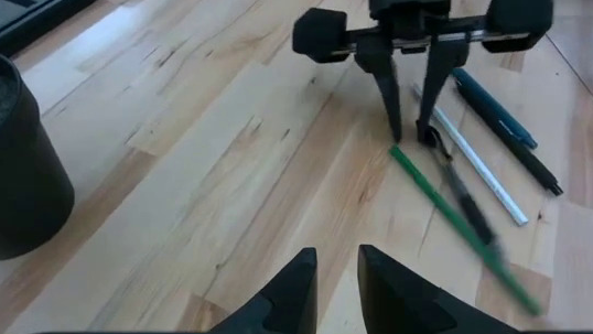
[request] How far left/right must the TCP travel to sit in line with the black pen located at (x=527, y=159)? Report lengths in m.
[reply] Right by 0.180m.
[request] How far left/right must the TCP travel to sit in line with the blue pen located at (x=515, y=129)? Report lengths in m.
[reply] Right by 0.179m.
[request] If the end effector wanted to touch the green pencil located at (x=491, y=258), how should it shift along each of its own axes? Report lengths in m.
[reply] Right by 0.126m, down by 0.071m, forward by 0.130m.
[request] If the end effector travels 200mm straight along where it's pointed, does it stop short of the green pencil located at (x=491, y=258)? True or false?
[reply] False.
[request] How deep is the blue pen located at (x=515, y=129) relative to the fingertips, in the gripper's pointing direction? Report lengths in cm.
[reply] 22.2cm.
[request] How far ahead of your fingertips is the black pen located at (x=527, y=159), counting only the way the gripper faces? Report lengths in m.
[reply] 0.198m.
